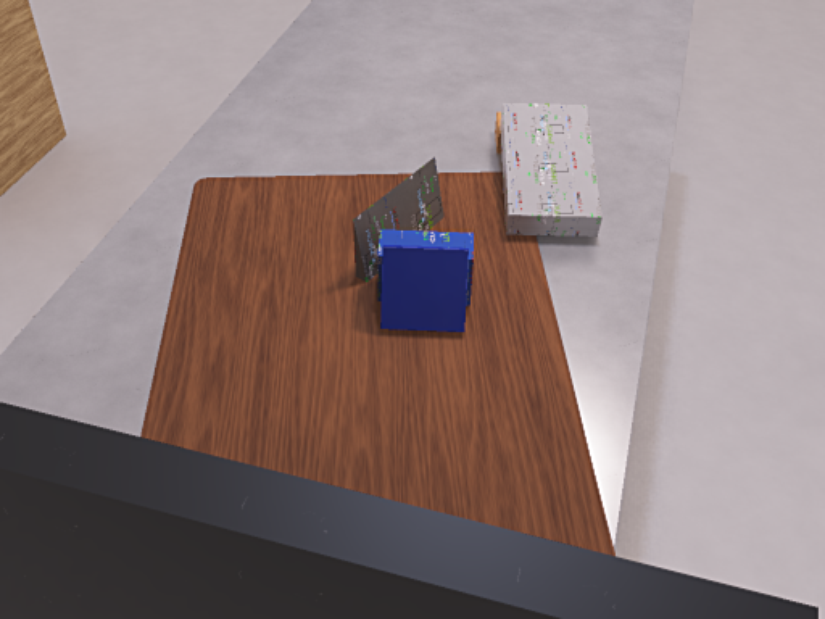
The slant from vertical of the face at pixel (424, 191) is 12°.
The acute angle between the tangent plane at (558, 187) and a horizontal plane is 10°.
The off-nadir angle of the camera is 47°.
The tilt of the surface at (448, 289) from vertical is 31°.
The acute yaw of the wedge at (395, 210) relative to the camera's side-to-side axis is 54°.
